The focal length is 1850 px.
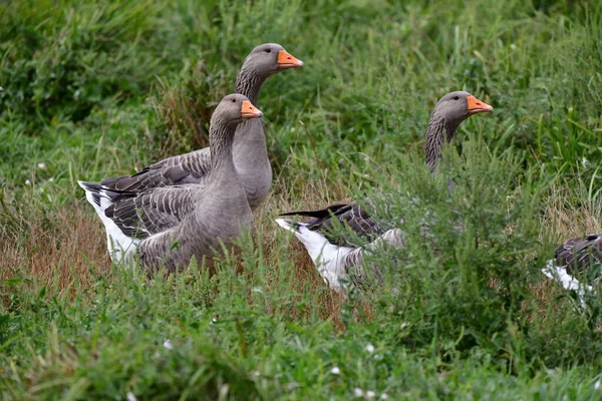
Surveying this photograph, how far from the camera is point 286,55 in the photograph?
14.4 m

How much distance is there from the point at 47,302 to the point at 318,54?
892 cm

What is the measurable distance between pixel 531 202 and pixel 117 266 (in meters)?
2.62

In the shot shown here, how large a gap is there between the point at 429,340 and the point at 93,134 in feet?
28.8

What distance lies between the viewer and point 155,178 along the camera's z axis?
14.1m

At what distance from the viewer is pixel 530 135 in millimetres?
15641

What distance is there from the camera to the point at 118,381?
7426 mm

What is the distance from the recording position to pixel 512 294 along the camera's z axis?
31.1ft

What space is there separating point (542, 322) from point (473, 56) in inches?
335

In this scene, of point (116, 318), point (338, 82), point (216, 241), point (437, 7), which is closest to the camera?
point (116, 318)

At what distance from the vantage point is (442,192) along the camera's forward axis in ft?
30.3

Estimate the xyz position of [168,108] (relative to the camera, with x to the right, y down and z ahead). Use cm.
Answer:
(-118, -81, 1637)

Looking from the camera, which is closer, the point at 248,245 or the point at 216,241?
the point at 248,245

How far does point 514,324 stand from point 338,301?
1.97 m

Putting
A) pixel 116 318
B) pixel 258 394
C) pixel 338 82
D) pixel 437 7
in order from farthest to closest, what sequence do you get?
pixel 437 7
pixel 338 82
pixel 116 318
pixel 258 394

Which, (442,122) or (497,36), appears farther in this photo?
(497,36)

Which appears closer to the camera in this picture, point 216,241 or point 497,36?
point 216,241

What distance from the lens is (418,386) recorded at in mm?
8109

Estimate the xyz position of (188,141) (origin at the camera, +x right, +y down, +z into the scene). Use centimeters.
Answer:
(-99, -52, 1630)

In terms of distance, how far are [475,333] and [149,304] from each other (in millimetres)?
1616

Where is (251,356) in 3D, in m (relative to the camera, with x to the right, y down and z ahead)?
(-0.22, 0.71, 8.37)

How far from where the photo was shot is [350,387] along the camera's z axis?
318 inches

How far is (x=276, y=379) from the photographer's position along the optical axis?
7.82 meters
